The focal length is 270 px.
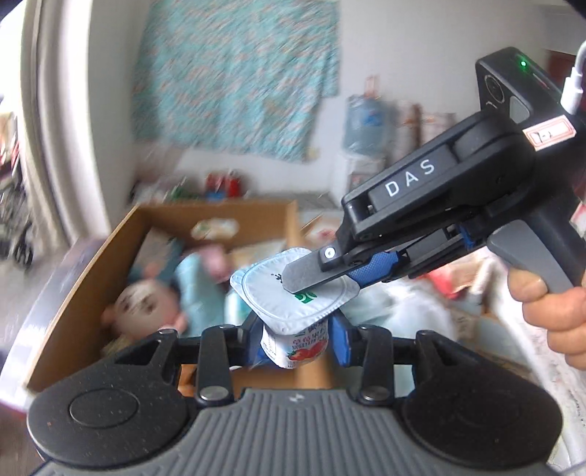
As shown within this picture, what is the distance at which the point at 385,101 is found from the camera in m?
1.598

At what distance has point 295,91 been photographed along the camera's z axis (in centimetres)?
157.6

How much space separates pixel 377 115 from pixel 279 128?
64.8 cm

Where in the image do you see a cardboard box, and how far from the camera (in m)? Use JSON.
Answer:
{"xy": [216, 211], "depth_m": 0.461}

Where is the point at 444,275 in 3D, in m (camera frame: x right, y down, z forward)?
(0.266, 0.043, 0.442)

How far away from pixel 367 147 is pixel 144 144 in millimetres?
1499

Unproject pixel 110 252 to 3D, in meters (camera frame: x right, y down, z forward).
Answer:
(-0.282, 0.001, 0.349)

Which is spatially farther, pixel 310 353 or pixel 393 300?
pixel 393 300

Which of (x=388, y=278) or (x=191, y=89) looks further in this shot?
(x=191, y=89)

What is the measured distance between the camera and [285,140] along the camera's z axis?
5.777ft

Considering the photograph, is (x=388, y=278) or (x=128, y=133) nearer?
(x=388, y=278)

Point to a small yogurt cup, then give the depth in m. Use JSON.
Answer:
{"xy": [293, 293], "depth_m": 0.142}

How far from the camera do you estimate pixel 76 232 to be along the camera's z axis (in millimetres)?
1220

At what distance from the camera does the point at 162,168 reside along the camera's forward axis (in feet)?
5.573

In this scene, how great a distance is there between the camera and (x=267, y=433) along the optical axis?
1.87 inches

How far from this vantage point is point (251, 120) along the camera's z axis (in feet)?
5.418

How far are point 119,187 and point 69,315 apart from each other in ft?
5.005

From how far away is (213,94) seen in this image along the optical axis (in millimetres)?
1511

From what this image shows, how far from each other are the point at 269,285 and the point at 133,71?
1.986 metres
